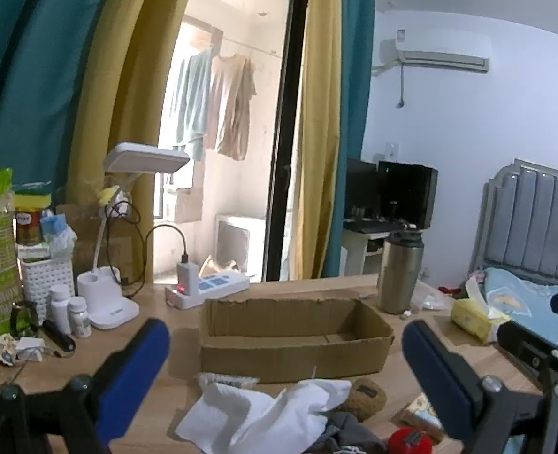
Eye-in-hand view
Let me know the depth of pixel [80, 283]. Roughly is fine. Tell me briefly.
Around 0.4 m.

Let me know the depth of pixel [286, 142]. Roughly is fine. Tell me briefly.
Around 1.4 m.

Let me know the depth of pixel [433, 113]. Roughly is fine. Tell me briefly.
Around 2.0 m.

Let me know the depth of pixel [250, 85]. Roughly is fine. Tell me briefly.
Around 1.8 m.

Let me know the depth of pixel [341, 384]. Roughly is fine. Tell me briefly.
Around 0.3 m.

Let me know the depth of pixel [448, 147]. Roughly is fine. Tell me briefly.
Around 1.9 m.

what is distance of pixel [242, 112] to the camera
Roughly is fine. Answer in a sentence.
The camera is 1.8 m from pixel [242, 112].

